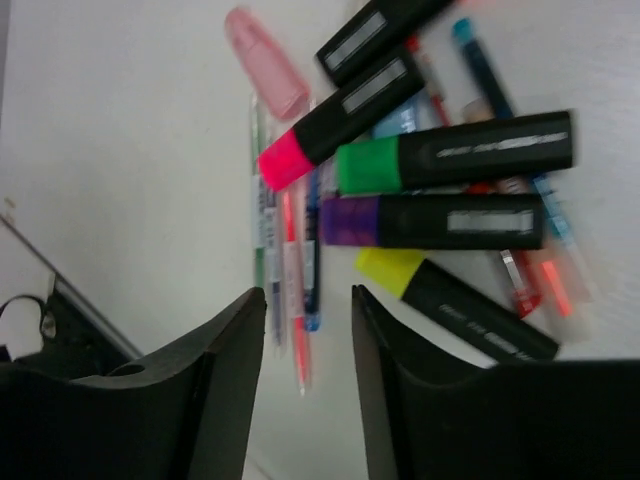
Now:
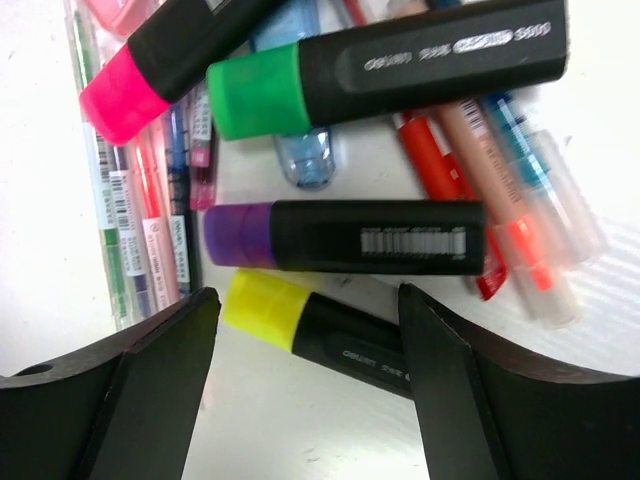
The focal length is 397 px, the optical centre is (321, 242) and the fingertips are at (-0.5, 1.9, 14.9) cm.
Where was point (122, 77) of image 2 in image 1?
[287, 149]
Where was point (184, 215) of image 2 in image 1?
[314, 240]
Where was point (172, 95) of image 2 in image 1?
[317, 161]
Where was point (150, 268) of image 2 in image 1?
[285, 277]
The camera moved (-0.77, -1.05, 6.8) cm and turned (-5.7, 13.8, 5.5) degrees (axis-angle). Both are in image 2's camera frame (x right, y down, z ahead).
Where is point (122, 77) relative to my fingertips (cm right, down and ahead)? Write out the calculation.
In image 1: (287, 149)
Lens distortion: small
With the camera's turn undone = (287, 149) rotated by (5.7, -13.8, -5.5) degrees = (172, 108)
Parallax in x = 172 - 122 = 50 px
Pixels from centre = 172 - 321 = -149 px
Depth = (focal length * move right - pixels from centre * move ahead) / parallax = (397 * (-0.77) - (-149) * 6.8) / 50 = (-305.69 - (-1013.2)) / 50 = 707.51 / 50 = 14.2 cm
Right of the camera: about -7.3 cm
Down from the camera: about -6.0 cm
From the fingertips = (right, down, depth) - fingertips = (-7.3, -6.0, 14.2) - (-0.5, 1.9, 14.9) = (-6.8, -7.9, -0.7) cm
Between the fingers? no
